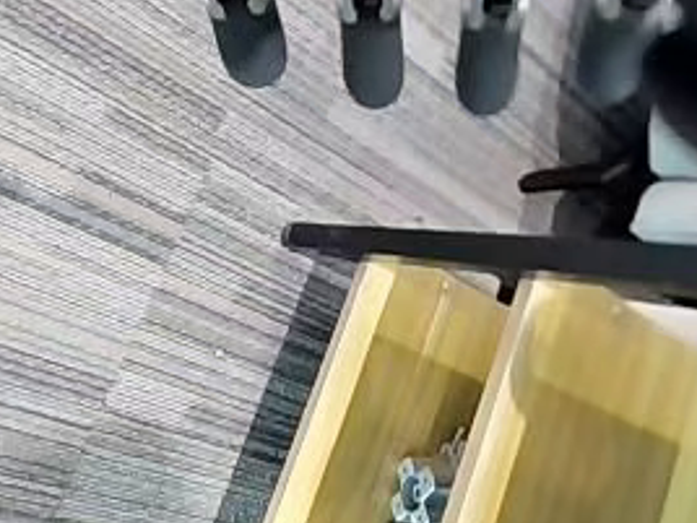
The distance between the lens and the point at (209,186) is 0.729 metres.
Of the point at (349,388) and the point at (641,212), the more distant from the viewpoint is the point at (641,212).
Out of the point at (656,258) and the point at (144,240), the one further from the camera is the point at (144,240).
The distance separating the point at (349,388) and the point at (641,212) is roughly 0.358 metres.
